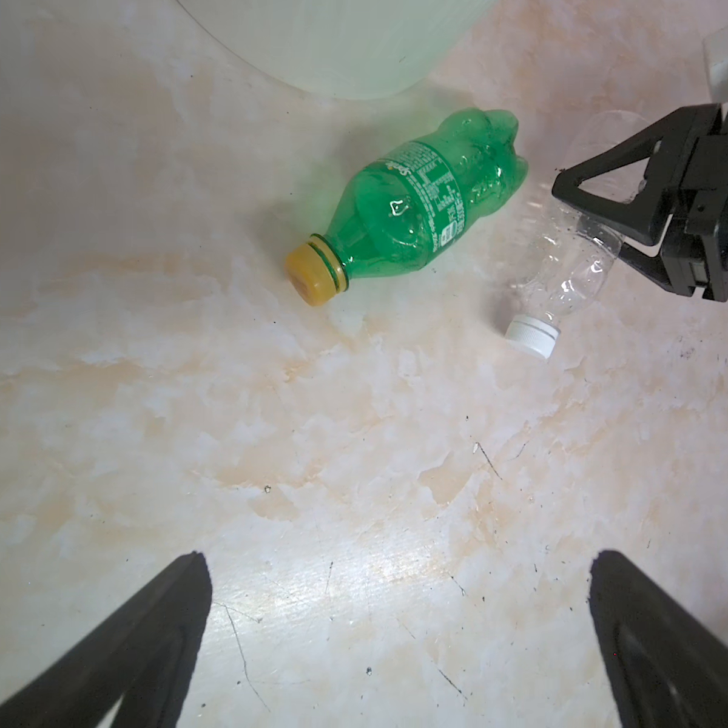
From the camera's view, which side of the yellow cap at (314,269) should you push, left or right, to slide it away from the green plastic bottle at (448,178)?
Right.
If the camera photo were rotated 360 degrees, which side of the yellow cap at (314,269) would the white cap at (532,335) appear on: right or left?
Right.
